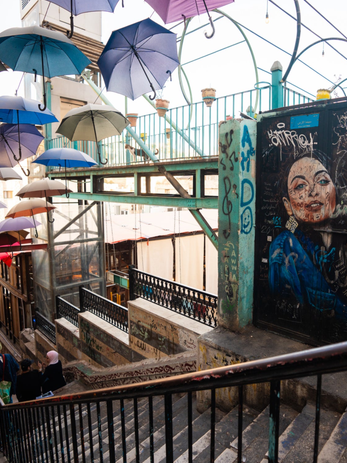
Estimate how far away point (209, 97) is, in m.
5.66
